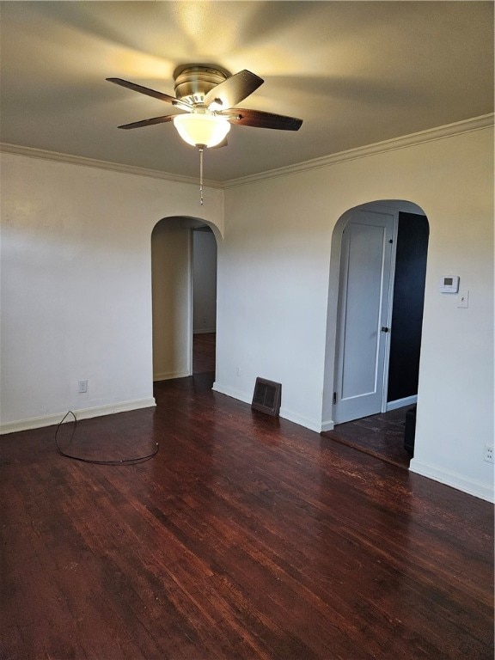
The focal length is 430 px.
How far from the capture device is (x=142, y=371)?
16.0 feet

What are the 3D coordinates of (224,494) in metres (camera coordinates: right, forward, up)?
(-0.16, 3.02, -1.16)

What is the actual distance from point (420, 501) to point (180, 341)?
407 cm

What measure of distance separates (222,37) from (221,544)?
259 centimetres

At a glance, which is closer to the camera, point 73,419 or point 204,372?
point 73,419

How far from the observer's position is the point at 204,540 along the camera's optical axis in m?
2.49

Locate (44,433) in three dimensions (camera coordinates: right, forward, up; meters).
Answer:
(-1.92, 4.05, -0.98)

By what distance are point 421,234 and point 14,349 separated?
14.8 feet

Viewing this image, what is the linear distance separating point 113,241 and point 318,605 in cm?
374

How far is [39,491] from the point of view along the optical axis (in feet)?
9.84

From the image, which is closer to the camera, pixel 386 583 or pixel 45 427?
pixel 386 583

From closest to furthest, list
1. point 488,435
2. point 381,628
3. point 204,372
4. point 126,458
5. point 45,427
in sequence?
1. point 381,628
2. point 488,435
3. point 126,458
4. point 45,427
5. point 204,372

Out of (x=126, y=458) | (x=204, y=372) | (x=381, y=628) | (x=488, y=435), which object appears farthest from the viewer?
(x=204, y=372)

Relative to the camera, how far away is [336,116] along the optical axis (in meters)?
2.85

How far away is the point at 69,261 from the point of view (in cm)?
424

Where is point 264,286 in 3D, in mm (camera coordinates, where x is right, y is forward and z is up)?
(188, 4816, 488)

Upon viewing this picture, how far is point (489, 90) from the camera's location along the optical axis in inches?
94.0

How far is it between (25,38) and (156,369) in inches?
179

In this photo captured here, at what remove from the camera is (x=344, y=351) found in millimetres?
4449

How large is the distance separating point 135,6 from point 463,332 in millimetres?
2739

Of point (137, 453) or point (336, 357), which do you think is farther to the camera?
point (336, 357)

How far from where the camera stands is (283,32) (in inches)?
72.7

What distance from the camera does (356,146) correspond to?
11.7 ft
